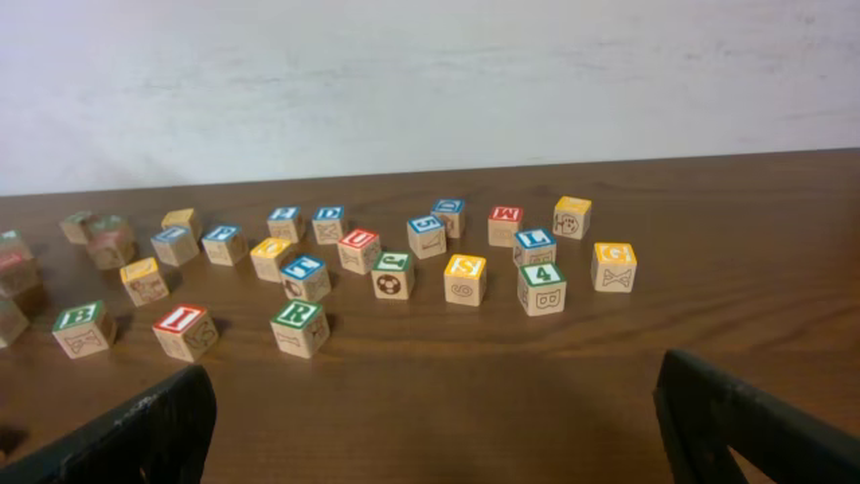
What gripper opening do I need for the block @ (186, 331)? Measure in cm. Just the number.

4.4

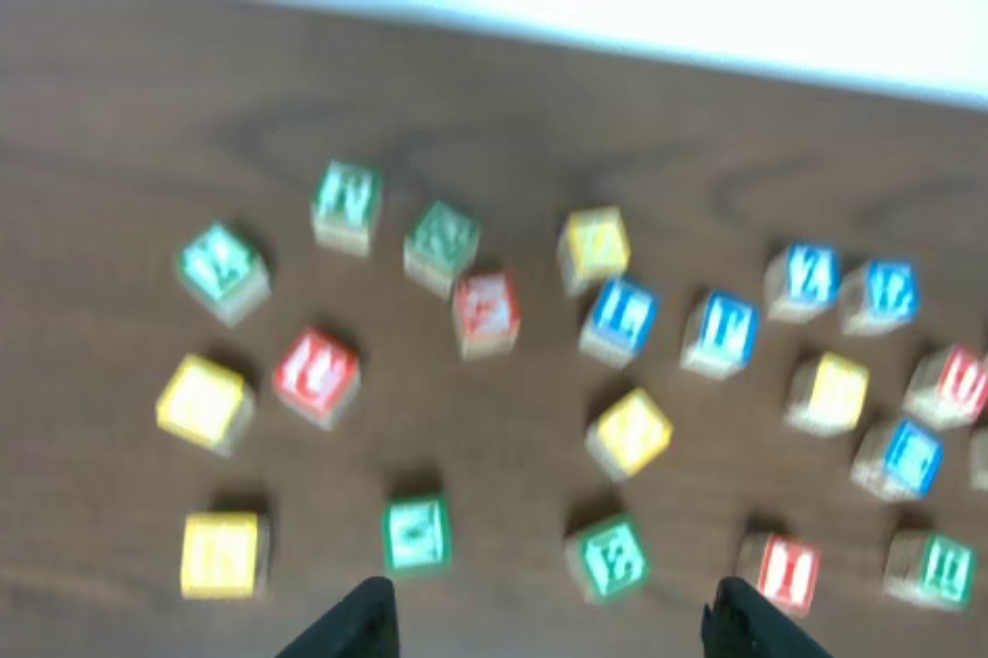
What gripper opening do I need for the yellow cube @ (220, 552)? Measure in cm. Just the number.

3.3

